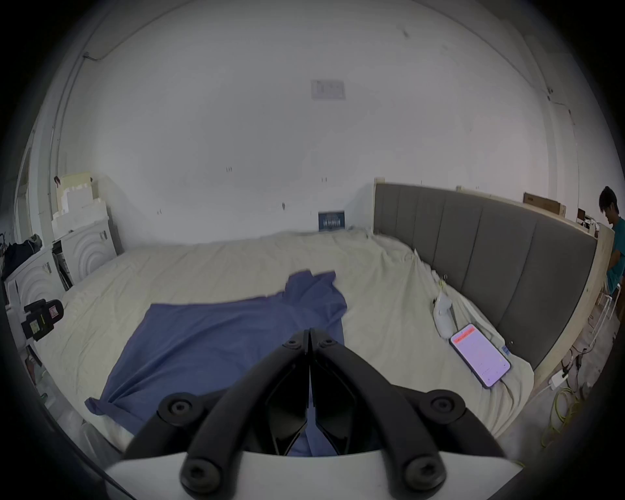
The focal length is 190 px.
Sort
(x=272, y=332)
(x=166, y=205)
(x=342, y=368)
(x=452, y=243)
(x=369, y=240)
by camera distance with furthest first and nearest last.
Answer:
(x=166, y=205) > (x=369, y=240) > (x=452, y=243) > (x=272, y=332) > (x=342, y=368)

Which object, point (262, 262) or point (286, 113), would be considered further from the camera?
point (286, 113)

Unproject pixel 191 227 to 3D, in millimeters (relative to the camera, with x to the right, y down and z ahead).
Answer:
(-875, -166, 1142)

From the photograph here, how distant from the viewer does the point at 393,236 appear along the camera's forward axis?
865 millimetres

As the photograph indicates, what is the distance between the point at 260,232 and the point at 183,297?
75.2 cm

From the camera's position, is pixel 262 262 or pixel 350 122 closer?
pixel 262 262

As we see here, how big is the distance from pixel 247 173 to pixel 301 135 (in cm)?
41.7

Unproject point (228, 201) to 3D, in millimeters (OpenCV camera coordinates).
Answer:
(-560, -326, 1113)

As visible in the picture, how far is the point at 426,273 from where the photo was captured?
52.3cm

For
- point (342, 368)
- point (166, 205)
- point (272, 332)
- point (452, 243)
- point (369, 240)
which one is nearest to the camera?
point (342, 368)

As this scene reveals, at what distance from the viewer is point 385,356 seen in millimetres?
318

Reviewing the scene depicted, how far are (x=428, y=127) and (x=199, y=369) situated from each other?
1.782 meters

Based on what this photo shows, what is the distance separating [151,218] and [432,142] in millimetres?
2255

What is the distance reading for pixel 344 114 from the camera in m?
0.977

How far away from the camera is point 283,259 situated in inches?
30.03

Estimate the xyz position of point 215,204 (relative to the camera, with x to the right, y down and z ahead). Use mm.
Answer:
(-650, -306, 1111)

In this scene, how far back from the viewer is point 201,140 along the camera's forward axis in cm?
94.2

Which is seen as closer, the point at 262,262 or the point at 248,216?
the point at 262,262

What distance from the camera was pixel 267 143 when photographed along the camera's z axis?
3.323 ft

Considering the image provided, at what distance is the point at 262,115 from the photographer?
3.085ft

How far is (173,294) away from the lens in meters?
0.533

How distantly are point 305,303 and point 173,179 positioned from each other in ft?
4.191

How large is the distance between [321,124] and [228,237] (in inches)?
38.23
